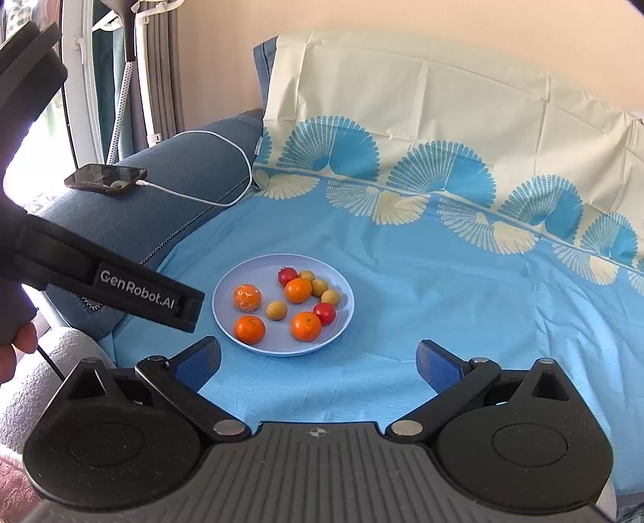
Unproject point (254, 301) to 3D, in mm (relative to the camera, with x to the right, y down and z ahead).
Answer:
(-88, 43, 401)

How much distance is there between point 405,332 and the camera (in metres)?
0.40

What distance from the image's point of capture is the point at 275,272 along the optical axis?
472mm

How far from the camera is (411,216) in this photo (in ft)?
2.12

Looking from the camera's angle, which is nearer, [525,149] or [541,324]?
[541,324]

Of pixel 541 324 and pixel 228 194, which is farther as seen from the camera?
pixel 228 194

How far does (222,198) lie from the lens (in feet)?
2.03

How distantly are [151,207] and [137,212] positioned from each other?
0.100 feet

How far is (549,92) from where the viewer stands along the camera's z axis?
47.9 centimetres

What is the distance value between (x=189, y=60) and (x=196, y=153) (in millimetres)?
656

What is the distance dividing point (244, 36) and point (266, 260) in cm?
82.0

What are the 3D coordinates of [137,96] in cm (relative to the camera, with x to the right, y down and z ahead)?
(-56.4, -53.8, 69.5)

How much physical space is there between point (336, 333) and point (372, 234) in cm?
26.4

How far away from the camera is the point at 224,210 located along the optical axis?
633 millimetres

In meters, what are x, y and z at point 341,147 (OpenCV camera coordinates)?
(0.056, -0.303, 0.703)

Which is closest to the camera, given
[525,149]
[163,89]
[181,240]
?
[181,240]

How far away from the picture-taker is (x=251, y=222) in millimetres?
597

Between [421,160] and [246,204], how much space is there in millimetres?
424

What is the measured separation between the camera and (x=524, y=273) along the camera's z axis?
504 millimetres

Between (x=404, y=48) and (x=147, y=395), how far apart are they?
78.1 centimetres

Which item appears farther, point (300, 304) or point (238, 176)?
point (238, 176)

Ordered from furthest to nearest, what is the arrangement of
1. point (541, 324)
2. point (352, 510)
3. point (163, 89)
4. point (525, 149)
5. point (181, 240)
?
point (163, 89) → point (525, 149) → point (181, 240) → point (541, 324) → point (352, 510)

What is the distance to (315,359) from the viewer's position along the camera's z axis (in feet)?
1.17
